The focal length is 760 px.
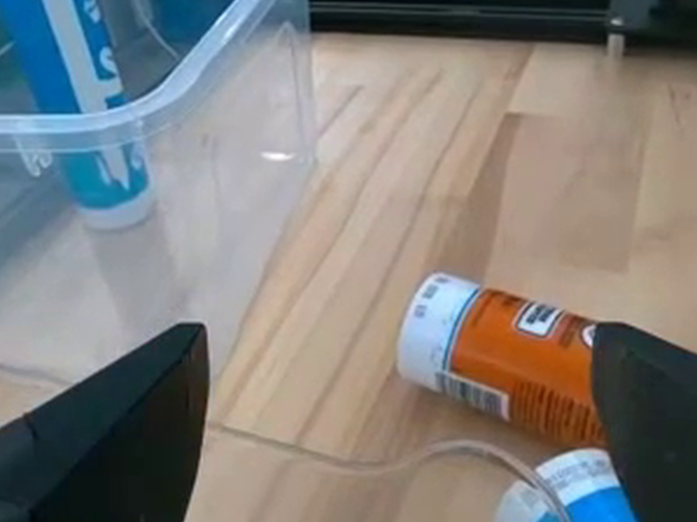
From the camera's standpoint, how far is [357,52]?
0.618m

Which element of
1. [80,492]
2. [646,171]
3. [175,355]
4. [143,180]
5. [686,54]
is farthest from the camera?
[686,54]

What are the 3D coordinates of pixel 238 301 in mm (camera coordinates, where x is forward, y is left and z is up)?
(369, 54, -20)

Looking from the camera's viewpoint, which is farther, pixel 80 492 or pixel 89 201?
pixel 89 201

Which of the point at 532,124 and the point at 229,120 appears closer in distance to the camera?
the point at 229,120

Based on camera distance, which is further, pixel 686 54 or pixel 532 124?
pixel 686 54

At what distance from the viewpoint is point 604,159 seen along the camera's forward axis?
458 millimetres

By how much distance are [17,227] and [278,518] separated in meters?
0.152

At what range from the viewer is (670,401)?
8.7 centimetres

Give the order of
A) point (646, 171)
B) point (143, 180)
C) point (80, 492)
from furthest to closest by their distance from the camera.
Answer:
point (646, 171) → point (143, 180) → point (80, 492)

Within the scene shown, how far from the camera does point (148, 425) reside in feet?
0.266

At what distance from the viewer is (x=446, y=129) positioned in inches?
19.97

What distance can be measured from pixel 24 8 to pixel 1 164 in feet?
0.454

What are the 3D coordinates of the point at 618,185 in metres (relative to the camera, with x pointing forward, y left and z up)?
(0.435, -0.155, 0.044)

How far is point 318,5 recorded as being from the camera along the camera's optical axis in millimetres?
671

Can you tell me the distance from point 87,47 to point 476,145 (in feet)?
0.799

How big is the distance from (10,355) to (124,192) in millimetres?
151

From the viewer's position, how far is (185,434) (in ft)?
0.312

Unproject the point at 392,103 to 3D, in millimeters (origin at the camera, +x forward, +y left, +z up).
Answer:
(542, -32, 114)

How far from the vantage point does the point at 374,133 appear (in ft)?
1.682

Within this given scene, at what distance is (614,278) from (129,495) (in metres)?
0.337

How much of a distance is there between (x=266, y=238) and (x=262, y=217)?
1.5 cm

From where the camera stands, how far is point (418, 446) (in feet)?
1.027
